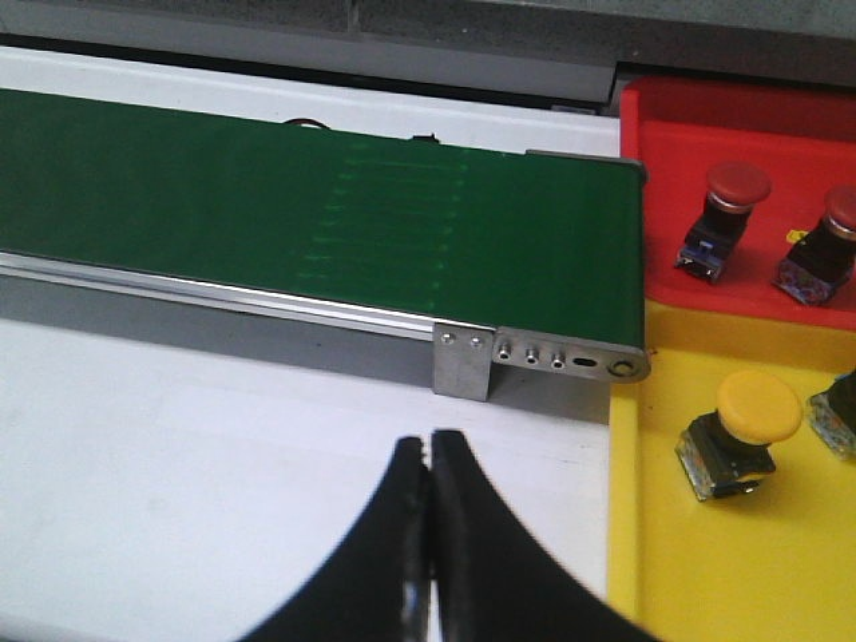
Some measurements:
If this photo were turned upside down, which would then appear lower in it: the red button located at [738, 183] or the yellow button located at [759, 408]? the red button
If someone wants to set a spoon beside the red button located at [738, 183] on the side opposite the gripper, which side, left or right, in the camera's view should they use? right
